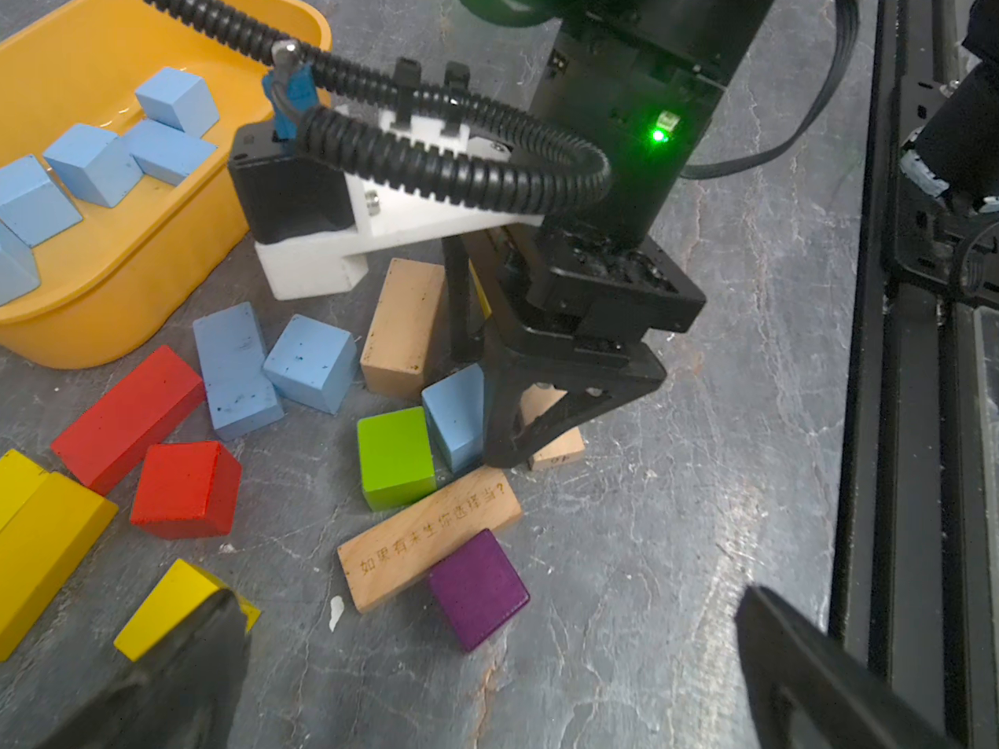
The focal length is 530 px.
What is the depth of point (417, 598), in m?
0.22
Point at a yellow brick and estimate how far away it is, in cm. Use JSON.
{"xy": [9, 584], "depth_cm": 20.3}
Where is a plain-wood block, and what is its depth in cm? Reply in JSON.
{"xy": [392, 555], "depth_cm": 21.4}
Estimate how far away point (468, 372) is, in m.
0.24
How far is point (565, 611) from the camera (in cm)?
21.9
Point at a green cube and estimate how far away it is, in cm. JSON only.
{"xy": [392, 437], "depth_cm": 22.4}
